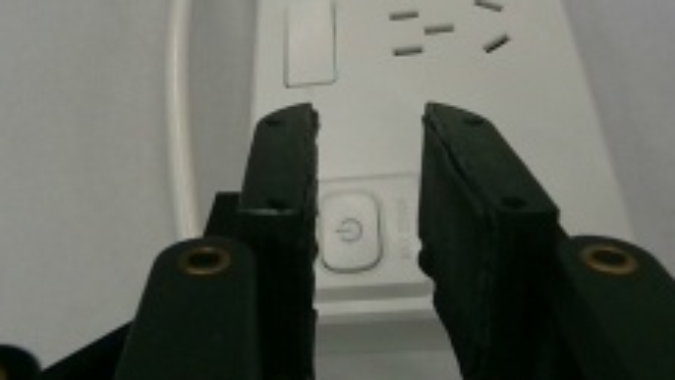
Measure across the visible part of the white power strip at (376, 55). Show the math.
Physical size ≈ 8.6 cm
Edge pixels: (254, 92), (559, 2)
Size in the image = √((559 - 254)² + (92 - 2)²) = 318 px
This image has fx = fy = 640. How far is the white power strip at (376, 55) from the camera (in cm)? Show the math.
Distance = focal length · physical size / size in the image = 640 · 8.6 / 318 = 17.3 cm
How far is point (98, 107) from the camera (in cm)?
21.0
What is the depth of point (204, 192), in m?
0.186
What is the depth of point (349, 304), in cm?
13.7
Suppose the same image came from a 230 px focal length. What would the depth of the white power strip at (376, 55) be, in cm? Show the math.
Distance = focal length · physical size / size in the image = 230 · 8.6 / 318 = 6.2 cm
